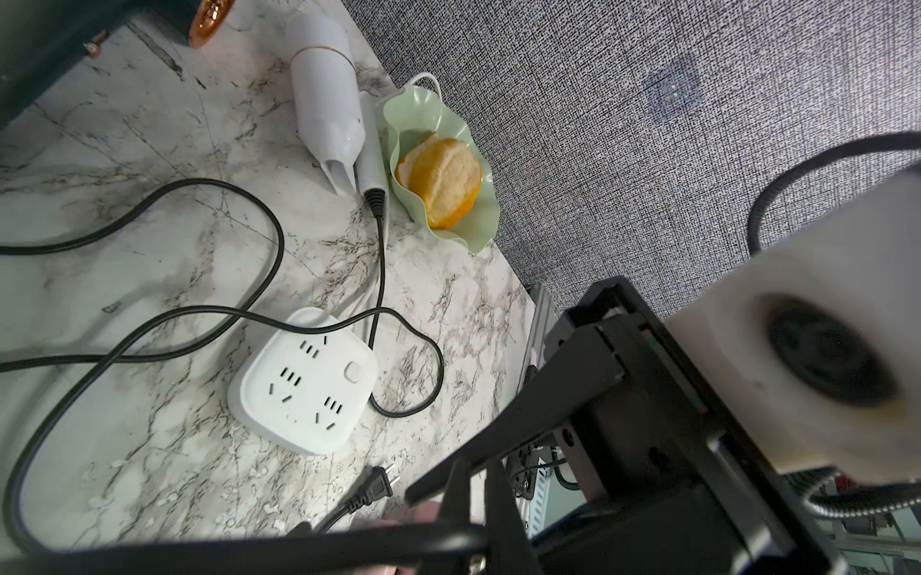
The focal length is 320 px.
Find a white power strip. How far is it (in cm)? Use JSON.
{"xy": [299, 392], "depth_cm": 24.9}
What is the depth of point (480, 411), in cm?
46.2
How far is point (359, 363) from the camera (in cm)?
29.6
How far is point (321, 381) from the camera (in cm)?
26.6
